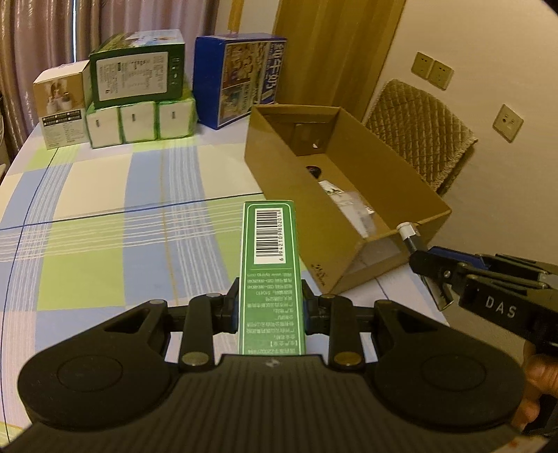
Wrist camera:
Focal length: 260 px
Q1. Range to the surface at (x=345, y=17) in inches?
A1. about 26.3 inches

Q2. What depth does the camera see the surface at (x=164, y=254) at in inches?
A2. about 14.2 inches

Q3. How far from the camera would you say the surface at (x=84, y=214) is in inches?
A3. about 14.6 inches

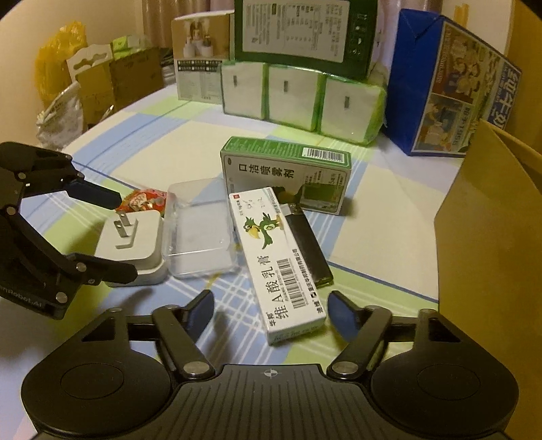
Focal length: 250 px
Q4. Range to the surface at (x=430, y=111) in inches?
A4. about 11.0 inches

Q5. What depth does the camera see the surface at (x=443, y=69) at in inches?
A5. about 9.0 inches

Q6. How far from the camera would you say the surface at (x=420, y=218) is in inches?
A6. about 9.7 inches

